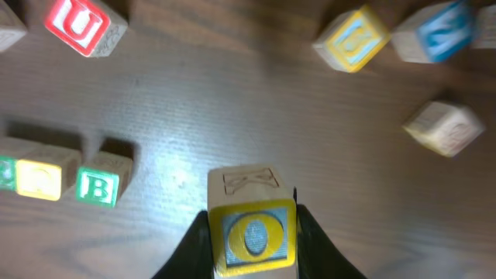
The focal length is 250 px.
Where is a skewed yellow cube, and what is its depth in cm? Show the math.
Pixel: (252, 204)
Edge pixels: (210, 224), (295, 213)
Span in pixels = √((295 − 210)² + (224 − 213)²) = 86 px
Real span ≈ 2.9 cm
Depth = focal length × real span / span in pixels = 250 × 2.9 / 86 = 8.4 cm
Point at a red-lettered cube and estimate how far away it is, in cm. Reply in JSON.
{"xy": [81, 22], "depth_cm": 15.3}
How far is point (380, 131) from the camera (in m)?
0.223
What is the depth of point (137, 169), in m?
0.223
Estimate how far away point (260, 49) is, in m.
0.194
